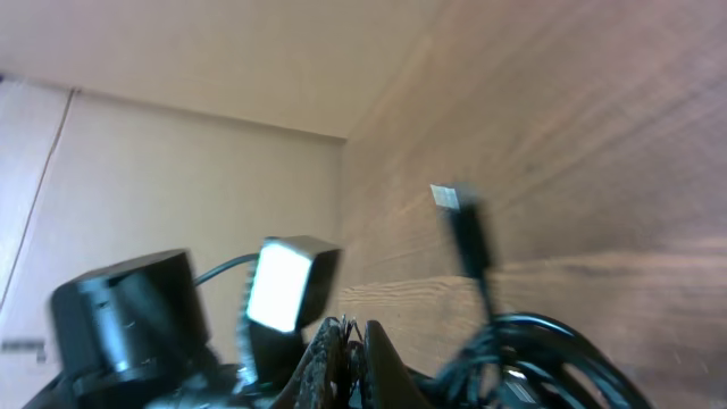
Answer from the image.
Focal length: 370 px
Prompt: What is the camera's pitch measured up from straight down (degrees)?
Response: 72 degrees

